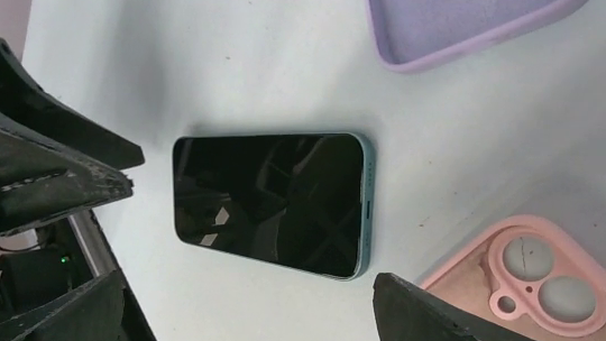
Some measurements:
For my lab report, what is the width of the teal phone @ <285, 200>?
7.0cm
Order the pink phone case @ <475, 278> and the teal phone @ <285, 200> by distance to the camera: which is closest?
the pink phone case
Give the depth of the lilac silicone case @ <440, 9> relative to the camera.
17.3cm
